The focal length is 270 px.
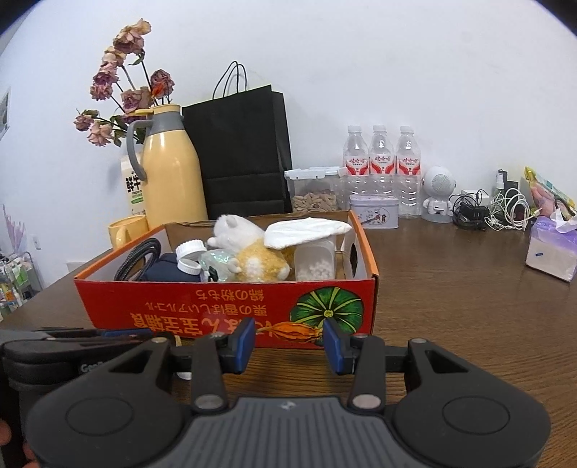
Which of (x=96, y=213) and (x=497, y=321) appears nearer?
(x=497, y=321)

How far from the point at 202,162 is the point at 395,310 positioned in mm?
554

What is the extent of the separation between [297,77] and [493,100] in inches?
20.90

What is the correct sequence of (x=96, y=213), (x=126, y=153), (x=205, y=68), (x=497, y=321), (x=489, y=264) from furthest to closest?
(x=96, y=213), (x=126, y=153), (x=205, y=68), (x=489, y=264), (x=497, y=321)

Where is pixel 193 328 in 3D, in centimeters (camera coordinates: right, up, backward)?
(-9.0, -6.5, -23.6)

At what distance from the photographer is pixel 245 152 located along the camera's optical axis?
0.569 metres

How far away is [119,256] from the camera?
329 mm

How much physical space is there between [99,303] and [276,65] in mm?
662

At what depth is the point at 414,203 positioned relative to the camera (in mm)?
593

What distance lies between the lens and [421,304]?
27.3 centimetres

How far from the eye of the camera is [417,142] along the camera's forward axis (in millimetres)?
568

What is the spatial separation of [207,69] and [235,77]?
0.099 meters

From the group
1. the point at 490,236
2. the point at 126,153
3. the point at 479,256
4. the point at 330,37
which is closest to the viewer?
the point at 479,256

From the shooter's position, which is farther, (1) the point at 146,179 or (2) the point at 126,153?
(2) the point at 126,153

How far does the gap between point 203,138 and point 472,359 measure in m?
0.667

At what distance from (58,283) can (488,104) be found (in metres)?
1.124

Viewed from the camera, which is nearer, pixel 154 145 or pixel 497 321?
pixel 497 321

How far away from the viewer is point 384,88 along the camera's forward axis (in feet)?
1.744

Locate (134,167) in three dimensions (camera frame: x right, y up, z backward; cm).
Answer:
(-30.7, 18.3, -44.8)

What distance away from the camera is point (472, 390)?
0.052 metres

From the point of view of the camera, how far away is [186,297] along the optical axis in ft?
0.720

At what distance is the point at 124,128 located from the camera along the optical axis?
1.919 feet

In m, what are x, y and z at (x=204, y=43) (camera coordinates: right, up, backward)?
(-0.246, 0.626, -0.558)
